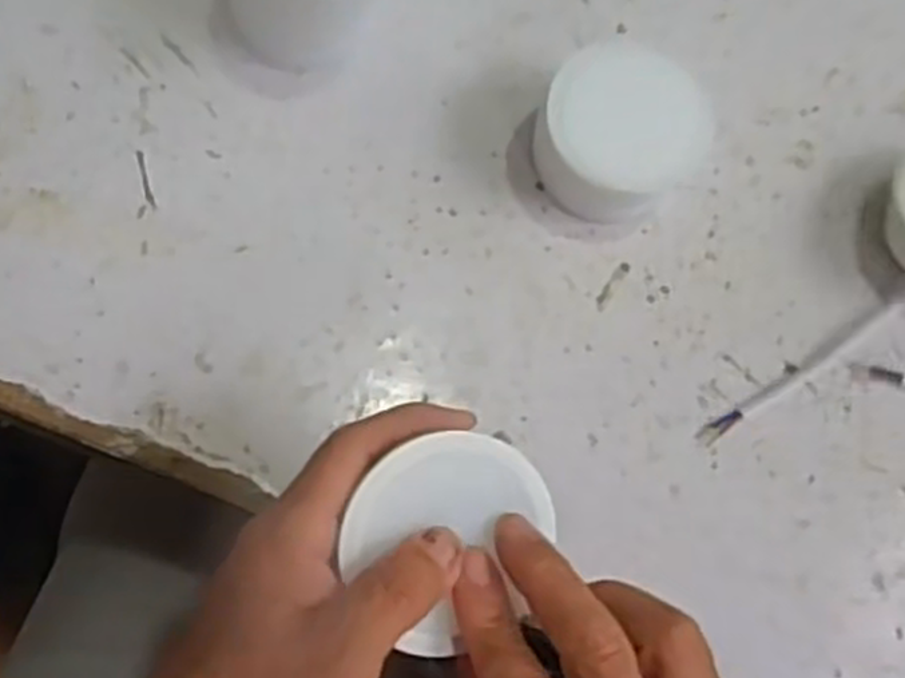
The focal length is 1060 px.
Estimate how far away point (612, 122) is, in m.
0.40
